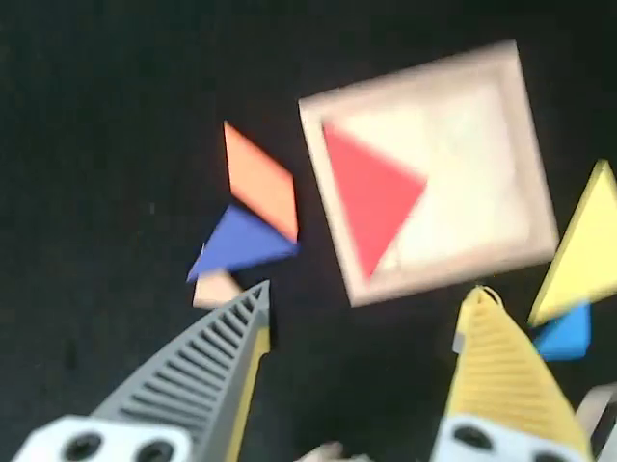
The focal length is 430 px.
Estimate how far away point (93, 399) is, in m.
0.276
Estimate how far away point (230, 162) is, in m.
0.252
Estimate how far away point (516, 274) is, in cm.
26.4
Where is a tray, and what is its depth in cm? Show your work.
Pixel: (525, 184)
Edge pixels: (322, 200), (538, 149)
Apparent span = √((538 − 322)² + (200 − 149)²) = 222 px
Actual span ≈ 12.7 cm
Depth = focal length × actual span / apparent span = 430 × 12.7 / 222 = 24.6 cm
